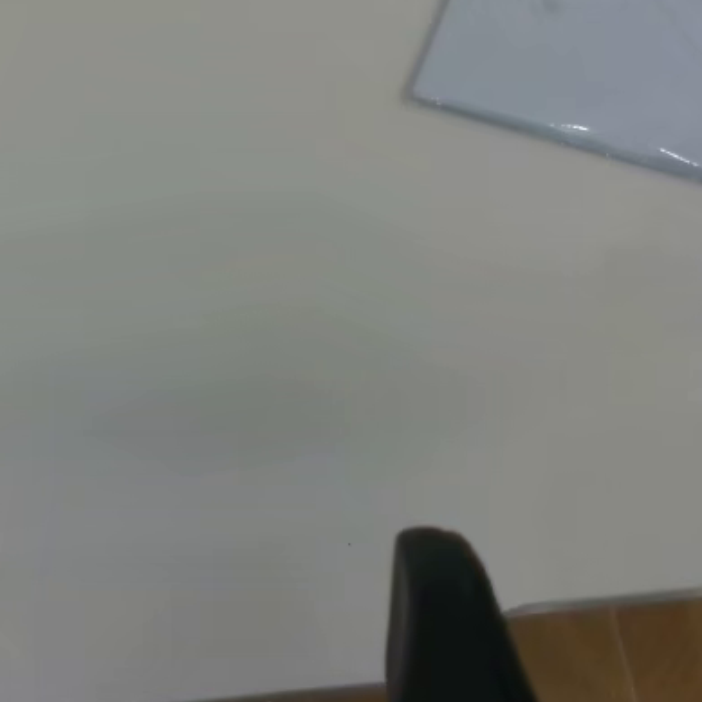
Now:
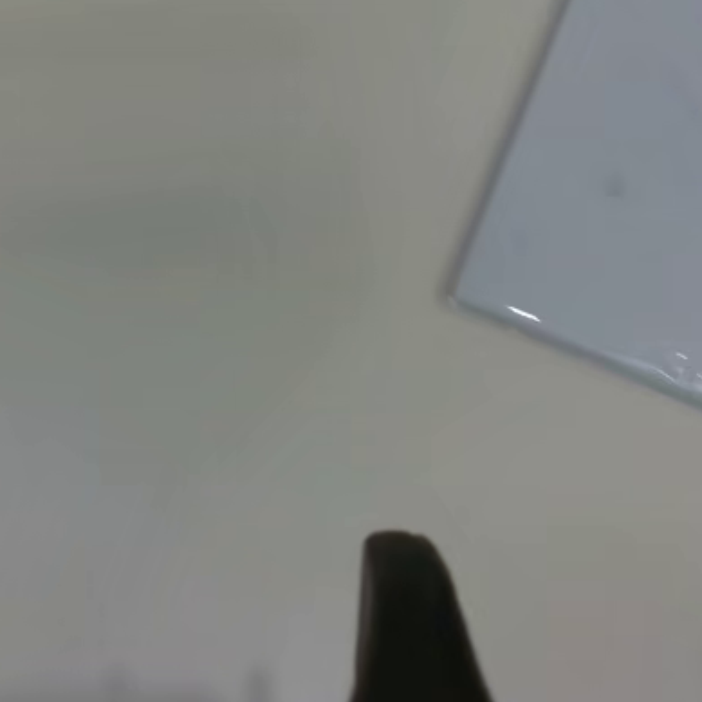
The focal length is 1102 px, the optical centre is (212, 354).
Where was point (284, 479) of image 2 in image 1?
[268, 244]
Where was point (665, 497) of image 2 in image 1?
[599, 231]
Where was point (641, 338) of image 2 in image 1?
[569, 112]
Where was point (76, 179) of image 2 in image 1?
[77, 34]
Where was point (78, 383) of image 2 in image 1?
[88, 185]
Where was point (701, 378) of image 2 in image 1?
[623, 137]
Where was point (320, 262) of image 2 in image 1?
[288, 79]
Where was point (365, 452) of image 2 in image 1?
[336, 218]
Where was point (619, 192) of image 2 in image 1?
[541, 4]
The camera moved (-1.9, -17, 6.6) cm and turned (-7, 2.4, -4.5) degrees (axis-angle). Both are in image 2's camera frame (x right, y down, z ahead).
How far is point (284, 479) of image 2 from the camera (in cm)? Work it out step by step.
Same point in image 1: (268, 244)
Lens distortion: small
Corrected for the turn = (268, 244) rotated by (7, -2.4, 4.5) degrees = (236, 109)
Disparity in y = 109 − 479 = -370 px
Pixels from centre = 109 − 354 = -245 px
Depth = (focal length × move down − pixels from centre × move ahead) / disparity = (1102 × (-17) − (-245) × 6.6) / (-370) = (-18734 − (-1617)) / (-370) = -17117 / (-370) = 46.3 cm
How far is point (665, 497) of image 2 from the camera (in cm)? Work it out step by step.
Same point in image 1: (599, 231)
Lens distortion: small
Corrected for the turn = (599, 231) rotated by (7, -2.4, 4.5) degrees = (569, 124)
Disparity in y = 124 − 497 = -373 px
Pixels from centre = 124 − 354 = -230 px
Depth = (focal length × move down − pixels from centre × move ahead) / disparity = (1102 × (-17) − (-230) × 6.6) / (-373) = (-18734 − (-1518)) / (-373) = -17216 / (-373) = 46.2 cm
